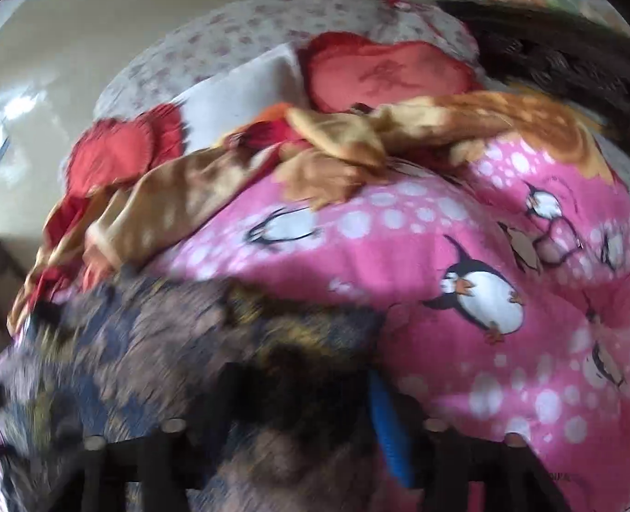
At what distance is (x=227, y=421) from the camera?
7.7cm

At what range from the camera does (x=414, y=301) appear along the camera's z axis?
0.131 meters

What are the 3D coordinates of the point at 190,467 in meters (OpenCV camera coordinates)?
(-0.034, 0.057, 0.056)

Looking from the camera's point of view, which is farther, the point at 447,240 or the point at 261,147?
the point at 261,147

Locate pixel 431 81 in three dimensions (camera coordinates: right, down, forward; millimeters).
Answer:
(242, -372, 477)

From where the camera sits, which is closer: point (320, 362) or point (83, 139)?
point (320, 362)

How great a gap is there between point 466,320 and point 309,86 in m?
0.628

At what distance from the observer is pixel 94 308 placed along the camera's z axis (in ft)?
0.602

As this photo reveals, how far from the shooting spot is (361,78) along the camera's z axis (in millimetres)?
528

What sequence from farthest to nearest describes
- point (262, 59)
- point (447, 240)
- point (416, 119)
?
point (262, 59), point (416, 119), point (447, 240)

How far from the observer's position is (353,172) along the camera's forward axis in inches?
7.64

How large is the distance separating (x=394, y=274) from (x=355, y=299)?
24mm

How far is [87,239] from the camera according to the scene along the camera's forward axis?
22.0cm

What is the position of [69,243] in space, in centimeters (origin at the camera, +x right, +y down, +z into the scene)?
(-27.5, -2.7, 23.3)

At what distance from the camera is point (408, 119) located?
0.273 metres

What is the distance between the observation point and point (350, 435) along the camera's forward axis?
0.091 m

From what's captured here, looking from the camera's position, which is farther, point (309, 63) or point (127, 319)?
point (309, 63)

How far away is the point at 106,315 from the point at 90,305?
0.142ft

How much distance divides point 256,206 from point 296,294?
0.344 ft

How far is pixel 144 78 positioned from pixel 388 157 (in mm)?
707

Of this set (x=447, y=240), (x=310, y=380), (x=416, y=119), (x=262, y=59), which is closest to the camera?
(x=310, y=380)

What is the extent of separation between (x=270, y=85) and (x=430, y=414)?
620mm

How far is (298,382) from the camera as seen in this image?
0.096 metres
